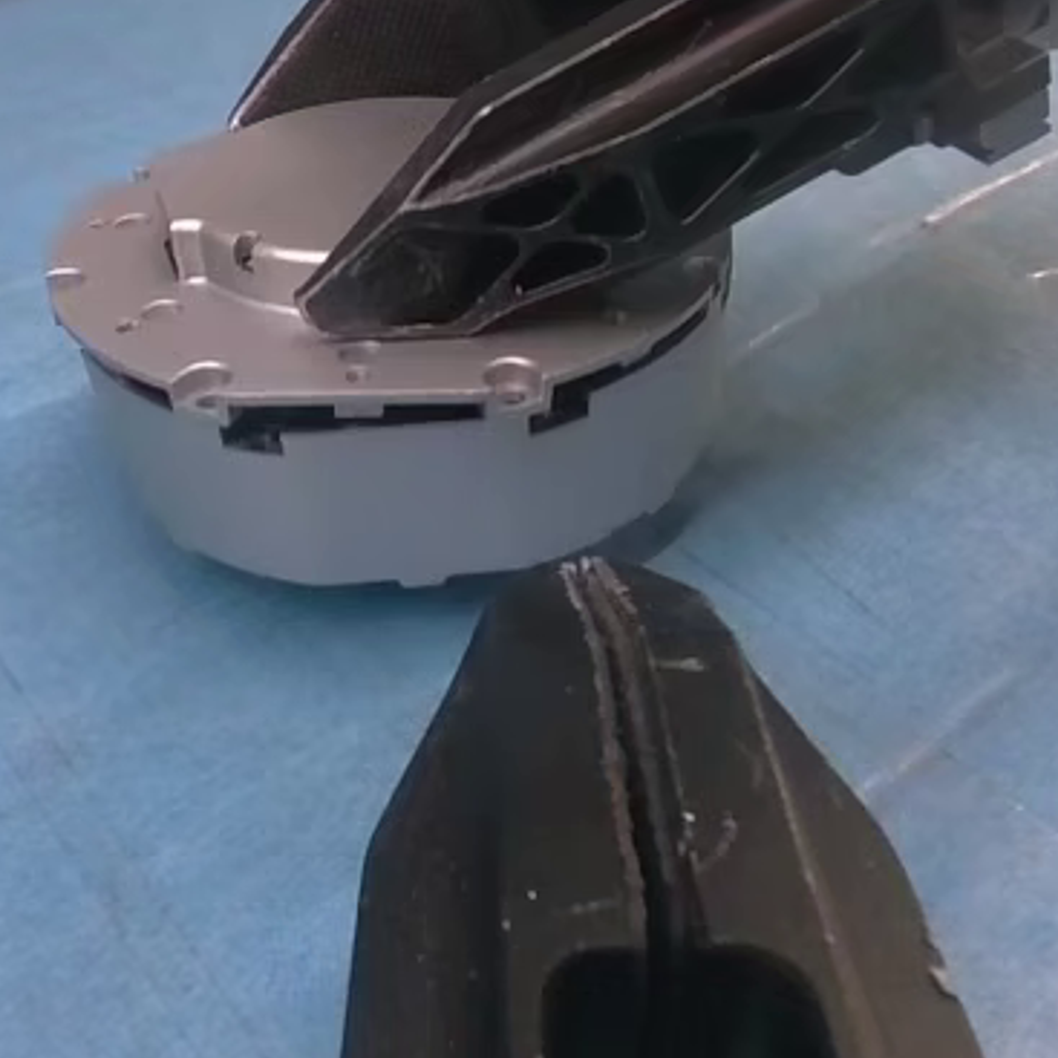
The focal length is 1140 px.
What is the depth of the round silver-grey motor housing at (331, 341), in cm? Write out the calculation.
True size ≈ 7.9 cm
Opposite edges: (79, 341), (719, 341)
Apparent size = 719 − 79 = 640 px
Distance from the camera = focal length × true size ÷ apparent size = 1140 × 7.9 ÷ 640 = 14.1 cm
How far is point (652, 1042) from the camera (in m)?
0.062
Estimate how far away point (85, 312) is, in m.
0.142
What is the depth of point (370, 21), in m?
0.167
